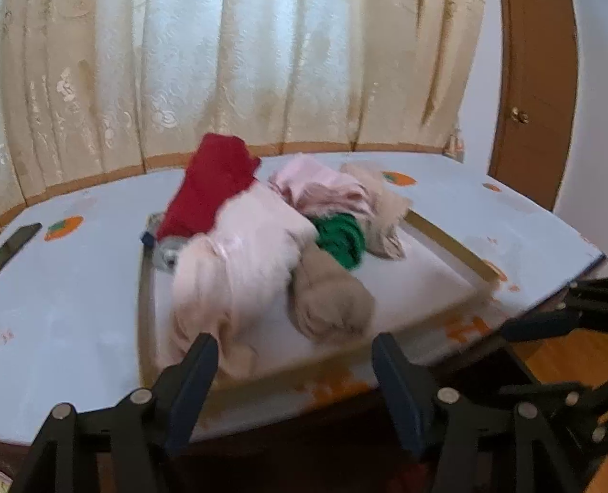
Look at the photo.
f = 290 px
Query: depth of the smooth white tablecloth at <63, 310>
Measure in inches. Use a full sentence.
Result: The distance between the lens and the smooth white tablecloth at <63, 310> is 8.4 in.
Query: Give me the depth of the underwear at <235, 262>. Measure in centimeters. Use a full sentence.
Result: In camera coordinates, the underwear at <235, 262> has a depth of 18.5 cm.
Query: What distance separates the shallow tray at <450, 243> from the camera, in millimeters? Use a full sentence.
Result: The shallow tray at <450, 243> has a depth from the camera of 291 mm.
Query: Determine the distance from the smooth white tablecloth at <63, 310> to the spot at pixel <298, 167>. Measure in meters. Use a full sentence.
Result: The segment joining the smooth white tablecloth at <63, 310> and the spot at pixel <298, 167> has a length of 0.306 m.
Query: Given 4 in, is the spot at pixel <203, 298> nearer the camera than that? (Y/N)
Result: N
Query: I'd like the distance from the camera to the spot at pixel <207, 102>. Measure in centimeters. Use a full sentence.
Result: The camera sees the spot at pixel <207, 102> at a depth of 52.9 cm.
